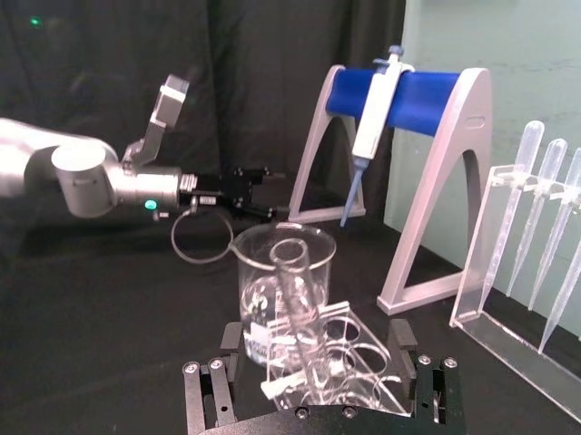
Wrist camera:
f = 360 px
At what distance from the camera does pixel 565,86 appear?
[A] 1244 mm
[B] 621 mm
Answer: B
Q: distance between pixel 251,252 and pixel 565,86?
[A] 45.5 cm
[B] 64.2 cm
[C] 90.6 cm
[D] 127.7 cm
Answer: B
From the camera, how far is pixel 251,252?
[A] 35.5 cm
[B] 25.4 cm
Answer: A
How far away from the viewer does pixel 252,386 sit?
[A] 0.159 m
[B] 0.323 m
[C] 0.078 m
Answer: B
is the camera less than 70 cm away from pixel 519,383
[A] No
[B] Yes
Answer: B
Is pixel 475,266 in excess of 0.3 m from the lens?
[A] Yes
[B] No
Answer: A
